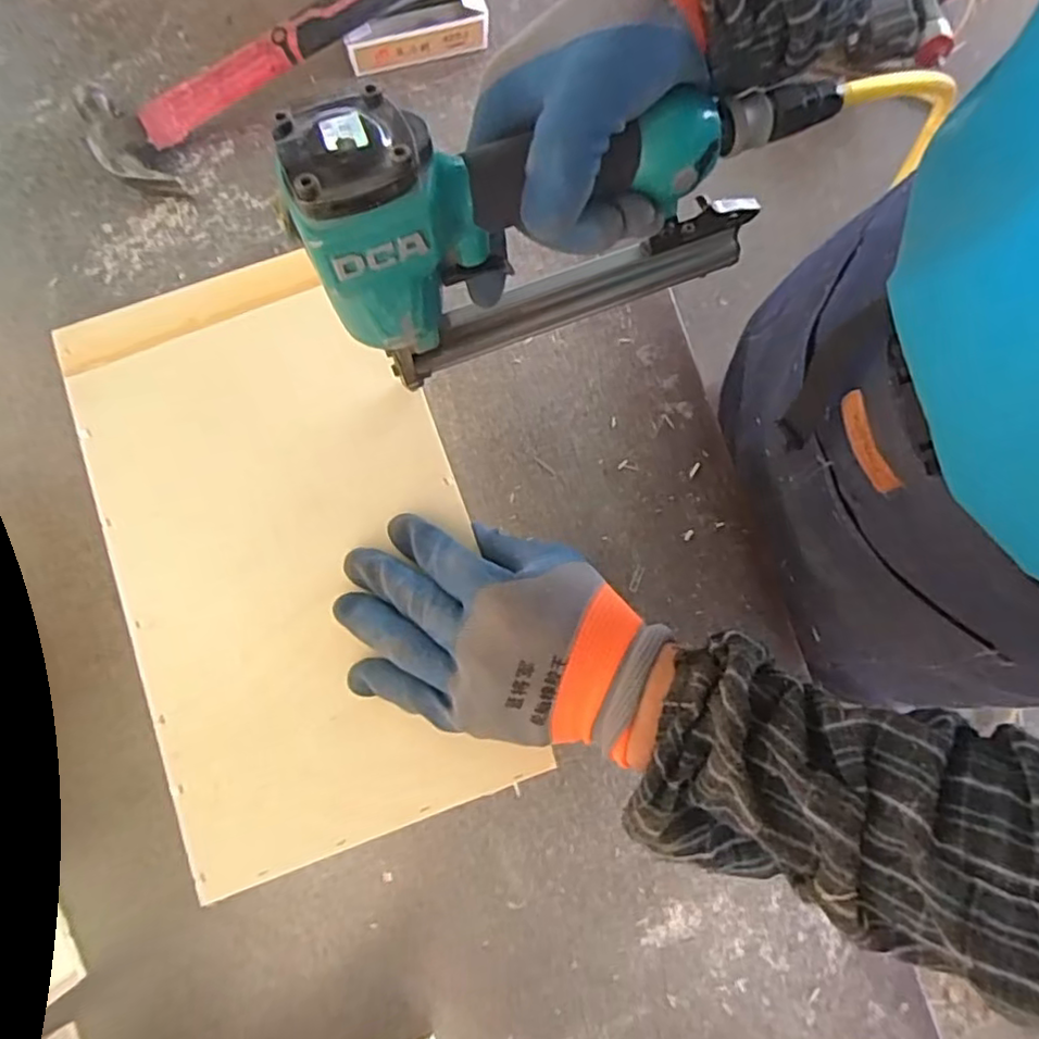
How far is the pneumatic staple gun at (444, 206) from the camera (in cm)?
32.5
